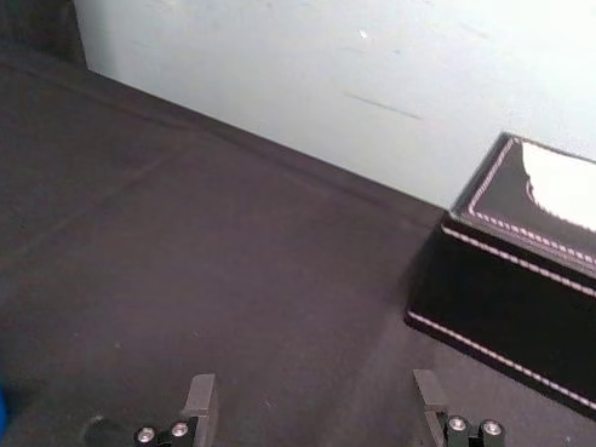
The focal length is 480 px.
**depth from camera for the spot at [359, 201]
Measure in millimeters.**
It's 432 millimeters away.

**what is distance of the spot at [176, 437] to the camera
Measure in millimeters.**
Estimated at 147 millimeters.

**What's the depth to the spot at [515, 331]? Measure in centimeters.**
Looks like 28 centimeters.

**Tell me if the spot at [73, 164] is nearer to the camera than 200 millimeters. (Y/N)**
N

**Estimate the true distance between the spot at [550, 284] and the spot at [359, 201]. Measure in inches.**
Best guess: 8 inches.

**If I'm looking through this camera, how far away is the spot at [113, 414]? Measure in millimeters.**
252 millimeters.

